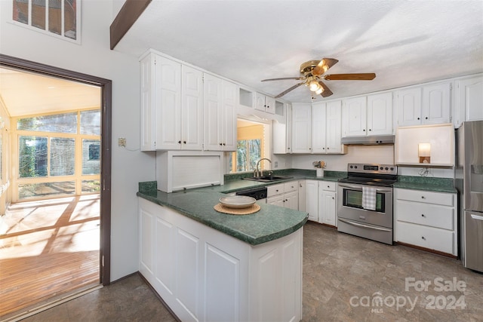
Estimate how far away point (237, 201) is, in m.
1.537
